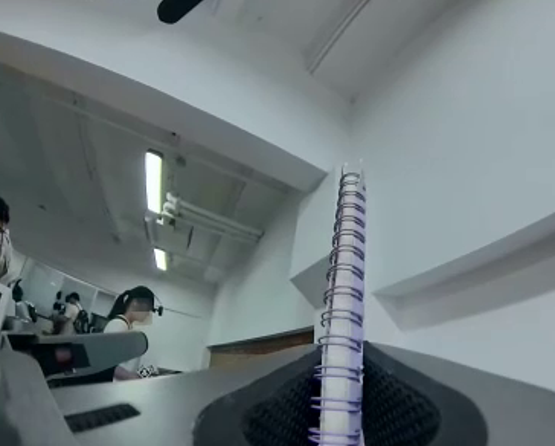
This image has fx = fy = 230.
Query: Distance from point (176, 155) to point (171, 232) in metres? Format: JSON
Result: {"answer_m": 1.69}
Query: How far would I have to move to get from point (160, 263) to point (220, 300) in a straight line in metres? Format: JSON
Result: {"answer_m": 1.70}
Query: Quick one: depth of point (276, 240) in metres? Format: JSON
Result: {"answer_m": 2.60}
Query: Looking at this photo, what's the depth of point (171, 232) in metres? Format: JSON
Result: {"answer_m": 3.90}
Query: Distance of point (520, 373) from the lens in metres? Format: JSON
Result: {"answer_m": 0.32}
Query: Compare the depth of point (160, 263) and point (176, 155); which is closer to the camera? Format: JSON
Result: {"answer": "point (176, 155)"}
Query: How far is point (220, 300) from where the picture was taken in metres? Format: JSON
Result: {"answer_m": 5.39}
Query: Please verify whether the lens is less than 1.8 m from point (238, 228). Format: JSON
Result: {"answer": false}
